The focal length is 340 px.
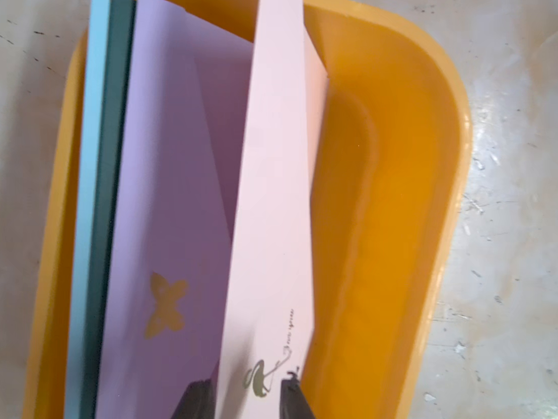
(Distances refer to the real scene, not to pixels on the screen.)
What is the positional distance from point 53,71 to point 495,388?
1.081ft

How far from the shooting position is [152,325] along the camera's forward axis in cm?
13.4

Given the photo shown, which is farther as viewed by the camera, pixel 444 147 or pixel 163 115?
pixel 444 147

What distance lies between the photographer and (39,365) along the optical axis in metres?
0.132

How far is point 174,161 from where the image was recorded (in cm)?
13.1

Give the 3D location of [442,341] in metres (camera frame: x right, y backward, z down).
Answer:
(0.102, -0.232, 0.079)

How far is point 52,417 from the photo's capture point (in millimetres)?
138

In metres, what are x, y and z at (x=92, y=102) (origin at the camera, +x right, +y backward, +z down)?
(-0.070, -0.119, -0.038)

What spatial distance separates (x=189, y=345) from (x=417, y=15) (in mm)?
209

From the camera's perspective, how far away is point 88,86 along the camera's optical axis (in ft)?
0.390

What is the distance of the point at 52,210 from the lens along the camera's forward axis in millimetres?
127

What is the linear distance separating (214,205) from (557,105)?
21.7 centimetres

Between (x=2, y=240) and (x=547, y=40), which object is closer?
(x=2, y=240)

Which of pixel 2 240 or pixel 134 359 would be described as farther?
pixel 2 240

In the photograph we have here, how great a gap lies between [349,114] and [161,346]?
0.154 meters

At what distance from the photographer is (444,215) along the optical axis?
15.1 cm

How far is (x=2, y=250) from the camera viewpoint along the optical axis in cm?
18.5
